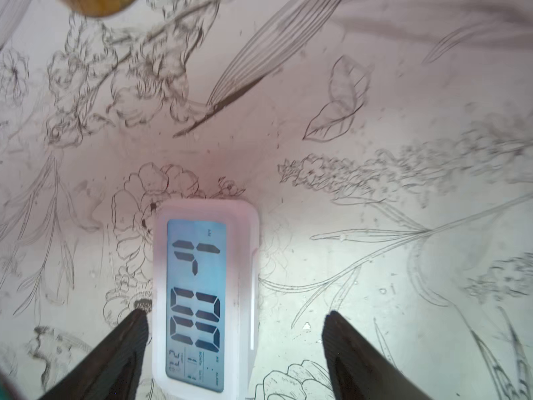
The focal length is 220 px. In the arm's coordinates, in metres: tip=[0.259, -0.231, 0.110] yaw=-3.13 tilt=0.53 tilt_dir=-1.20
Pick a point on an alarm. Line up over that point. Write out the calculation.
Alarm: at (204, 297)
Where the gripper would land: (260, 262)
Gap right in the image: about -0.035 m
Gap up in the image: about -0.014 m
Image right, in the arm's axes = (cos(yaw), sin(yaw)) = (cos(-3.13), sin(-3.13)) = (-1.000, -0.012)
Image up, in the arm's axes = (-sin(yaw), cos(yaw)) = (0.012, -1.000)
Move = gap right * image right + gap up * image up = -0.035 * (-1.000, -0.012) + (-0.014) * (0.012, -1.000) = (0.035, 0.014) m
New position = tip + move = (0.259, -0.231) + (0.035, 0.014) = (0.294, -0.217) m
Distance to move = sqrt(0.035^2 + 0.014^2) = 0.038 m
Lined up to begin with (within 0.02 m)? 0.038 >= 0.02, so no
